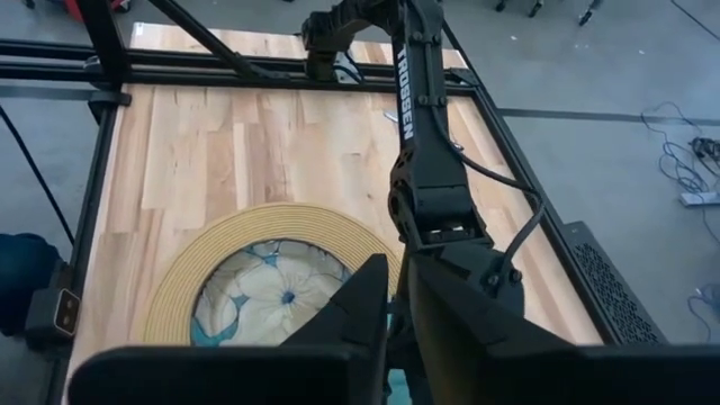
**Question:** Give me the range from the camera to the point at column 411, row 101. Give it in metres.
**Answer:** 0.35 m

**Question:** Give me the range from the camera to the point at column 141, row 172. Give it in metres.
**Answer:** 0.55 m

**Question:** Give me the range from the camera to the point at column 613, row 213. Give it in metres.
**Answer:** 1.96 m

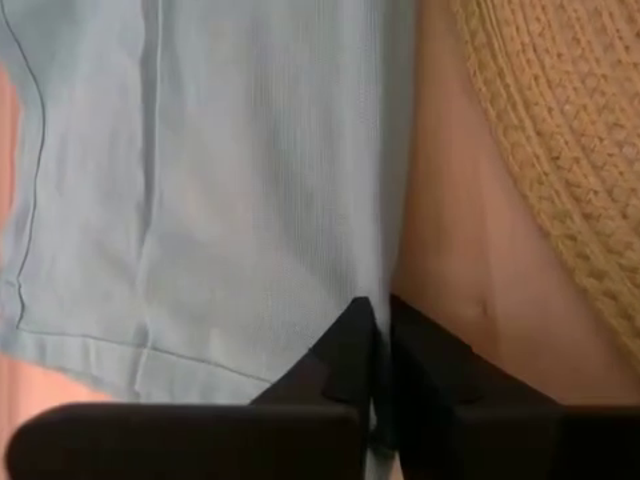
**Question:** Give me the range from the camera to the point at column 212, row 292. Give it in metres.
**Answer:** 0.14 m

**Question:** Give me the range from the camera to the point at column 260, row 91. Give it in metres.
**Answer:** 0.13 m

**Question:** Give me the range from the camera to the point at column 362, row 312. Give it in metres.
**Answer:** 0.09 m

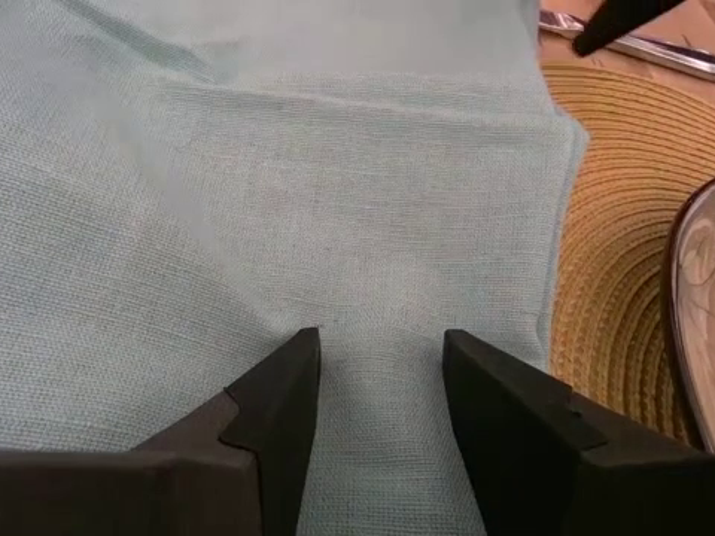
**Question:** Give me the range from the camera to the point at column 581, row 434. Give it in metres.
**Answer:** 0.06 m

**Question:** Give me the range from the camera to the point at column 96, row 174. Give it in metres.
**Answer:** 0.12 m

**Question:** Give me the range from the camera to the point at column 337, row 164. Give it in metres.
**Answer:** 0.14 m

